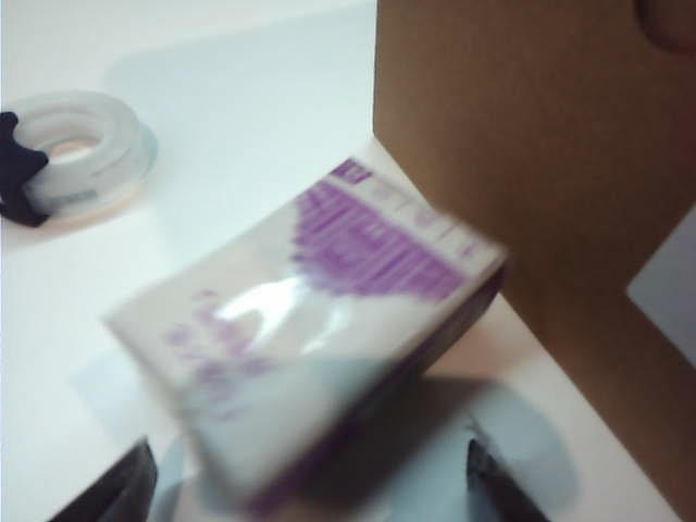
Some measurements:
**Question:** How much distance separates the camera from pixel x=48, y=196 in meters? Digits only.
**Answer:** 0.149

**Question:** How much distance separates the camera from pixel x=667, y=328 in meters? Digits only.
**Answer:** 0.095

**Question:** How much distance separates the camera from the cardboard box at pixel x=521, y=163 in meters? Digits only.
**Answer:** 0.116

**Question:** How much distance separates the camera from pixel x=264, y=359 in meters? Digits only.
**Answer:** 0.091

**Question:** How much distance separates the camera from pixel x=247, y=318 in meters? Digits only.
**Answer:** 0.097

